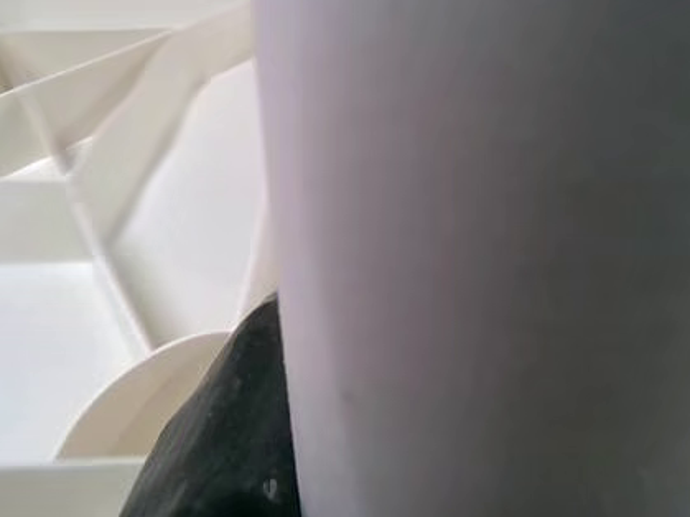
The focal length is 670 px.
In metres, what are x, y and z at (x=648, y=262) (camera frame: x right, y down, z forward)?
(0.023, 0.000, 0.049)

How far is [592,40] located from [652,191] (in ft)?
0.039

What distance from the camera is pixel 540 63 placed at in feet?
0.144

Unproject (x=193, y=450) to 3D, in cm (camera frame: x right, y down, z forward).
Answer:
(-1.3, 1.7, 6.1)

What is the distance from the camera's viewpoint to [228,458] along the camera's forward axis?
0.196 ft

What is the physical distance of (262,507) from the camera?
57mm

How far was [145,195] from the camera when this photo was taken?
304 millimetres

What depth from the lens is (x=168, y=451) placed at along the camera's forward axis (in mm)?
63

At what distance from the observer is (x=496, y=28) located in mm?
44

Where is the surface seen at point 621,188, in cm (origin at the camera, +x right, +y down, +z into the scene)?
(2.0, -0.5, 4.7)

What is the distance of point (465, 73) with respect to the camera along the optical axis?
0.151 feet

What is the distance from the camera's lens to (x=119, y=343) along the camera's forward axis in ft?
0.742

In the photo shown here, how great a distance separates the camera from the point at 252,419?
0.206ft
